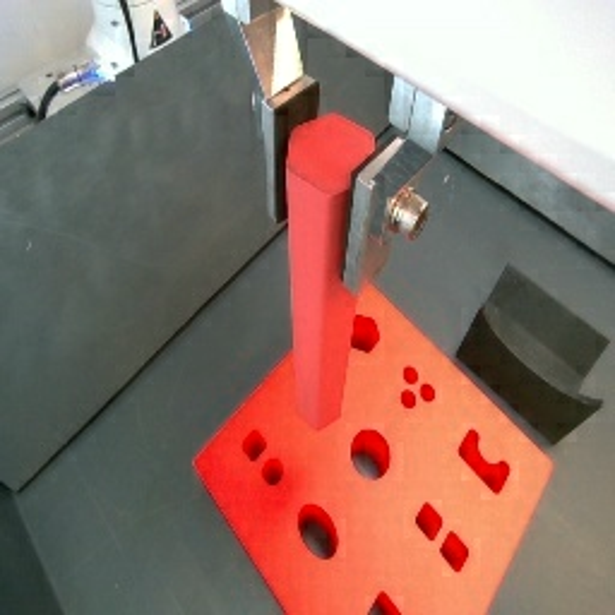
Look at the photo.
Q1. Please tell me the depth of the point at [231, 342] as seen from the camera. (in centimeters) Number only.
A1. 44.1

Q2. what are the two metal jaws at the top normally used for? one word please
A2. gripping

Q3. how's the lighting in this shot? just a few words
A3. bright and fairly even

Q4. Tell me how far it is between the point at [503, 299] and the red block at [385, 469]. (in centimeters) Number only.
A4. 23.1

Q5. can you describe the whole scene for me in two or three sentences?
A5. a gripper with two metal jaws is holding a long red hexagonal peg upright over a flat red board with variously shaped holes in it. the board sits on a dark grey surface with grey panels around it, and a dark block with a curved face lies off to the right. part of some white equipment with a cable shows in the top left corner.

Q6. Quick one: depth of the point at [347, 154], in centimeters? Number only.
A6. 13.2

Q7. Checking: how far is the red block at [385, 469] from my camera right now, in centimeters? Number only.
A7. 35.1

